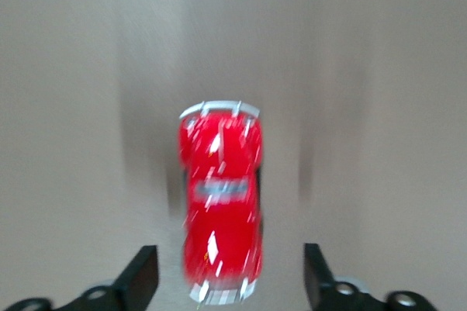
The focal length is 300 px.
The lateral and vertical move bringing the gripper in line with the glossy red toy near (219,130) is 0.4 cm left and 6.9 cm up.
